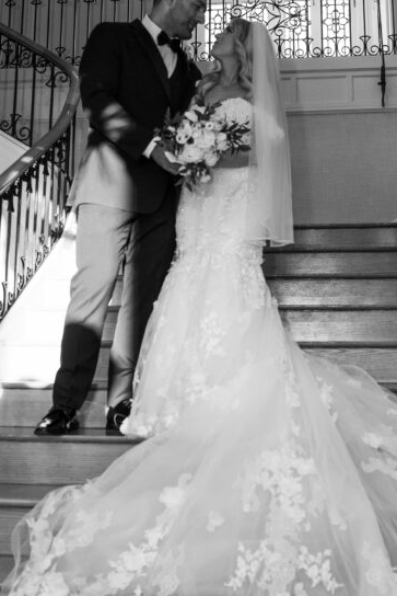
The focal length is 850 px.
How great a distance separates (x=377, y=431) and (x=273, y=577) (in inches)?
25.4

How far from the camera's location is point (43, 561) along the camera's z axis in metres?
2.32

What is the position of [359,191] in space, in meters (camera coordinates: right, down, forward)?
(1.31, -0.87, 6.86)

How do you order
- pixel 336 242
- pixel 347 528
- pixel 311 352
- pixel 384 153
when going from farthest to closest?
pixel 384 153, pixel 336 242, pixel 311 352, pixel 347 528

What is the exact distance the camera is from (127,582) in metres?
2.23

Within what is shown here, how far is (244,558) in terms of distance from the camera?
2219 millimetres

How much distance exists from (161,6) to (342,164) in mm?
3753

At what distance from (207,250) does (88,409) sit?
79cm

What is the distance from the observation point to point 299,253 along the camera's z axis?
4.58m

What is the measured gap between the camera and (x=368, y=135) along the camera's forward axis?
6935mm

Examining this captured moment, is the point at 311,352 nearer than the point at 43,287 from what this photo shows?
Yes

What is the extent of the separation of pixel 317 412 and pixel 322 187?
449 cm

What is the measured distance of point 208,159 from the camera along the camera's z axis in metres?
3.21

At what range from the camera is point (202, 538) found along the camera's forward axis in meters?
2.27

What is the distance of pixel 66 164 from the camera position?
5232 millimetres

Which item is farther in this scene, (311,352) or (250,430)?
(311,352)

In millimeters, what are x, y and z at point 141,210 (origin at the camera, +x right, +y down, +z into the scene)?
(-221, -339, 3308)

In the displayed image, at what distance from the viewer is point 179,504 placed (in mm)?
2352

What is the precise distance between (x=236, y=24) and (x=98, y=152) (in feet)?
2.60

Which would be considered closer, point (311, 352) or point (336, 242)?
point (311, 352)

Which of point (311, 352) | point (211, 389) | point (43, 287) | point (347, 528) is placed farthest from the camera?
point (43, 287)

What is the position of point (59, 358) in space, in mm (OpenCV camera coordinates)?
(-586, 252, 3667)

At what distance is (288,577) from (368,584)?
0.19 m
